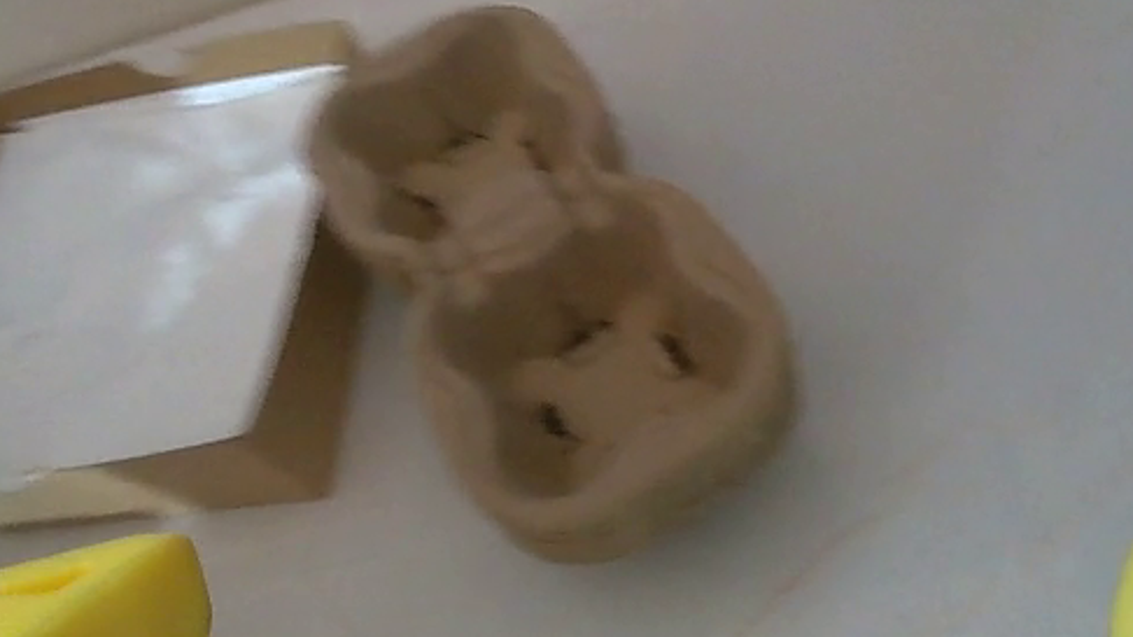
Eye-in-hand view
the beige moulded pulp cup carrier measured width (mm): 98
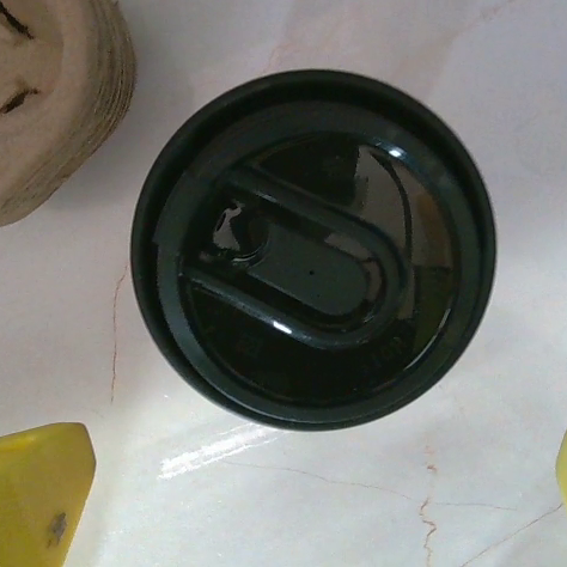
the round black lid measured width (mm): 84
